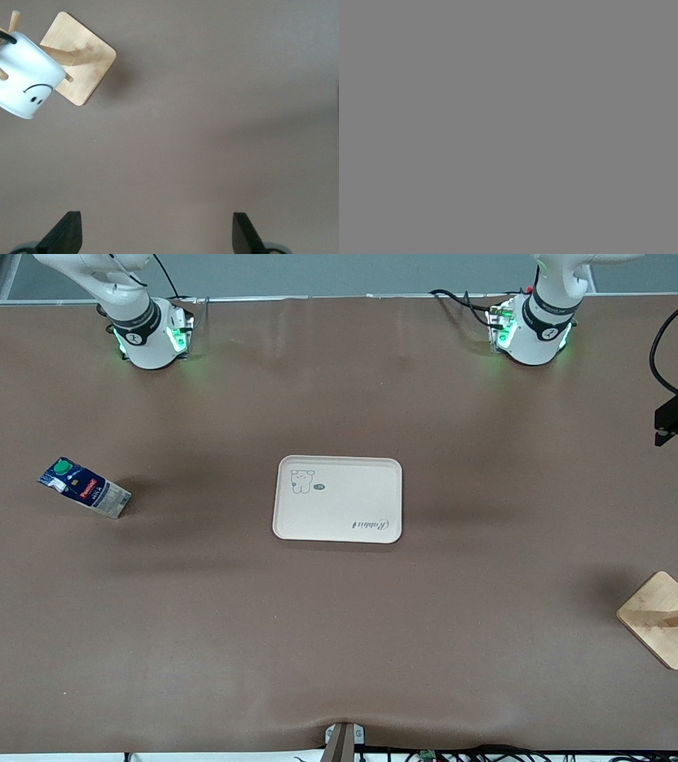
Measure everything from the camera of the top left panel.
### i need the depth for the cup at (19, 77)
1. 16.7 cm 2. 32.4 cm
2

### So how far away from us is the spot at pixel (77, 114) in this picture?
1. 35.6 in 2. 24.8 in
2

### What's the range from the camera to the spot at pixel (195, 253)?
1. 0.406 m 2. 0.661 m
2

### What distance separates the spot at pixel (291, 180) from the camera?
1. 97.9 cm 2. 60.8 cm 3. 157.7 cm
2

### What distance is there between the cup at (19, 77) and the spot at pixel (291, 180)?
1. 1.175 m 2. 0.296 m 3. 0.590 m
3

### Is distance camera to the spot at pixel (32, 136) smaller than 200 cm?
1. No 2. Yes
2

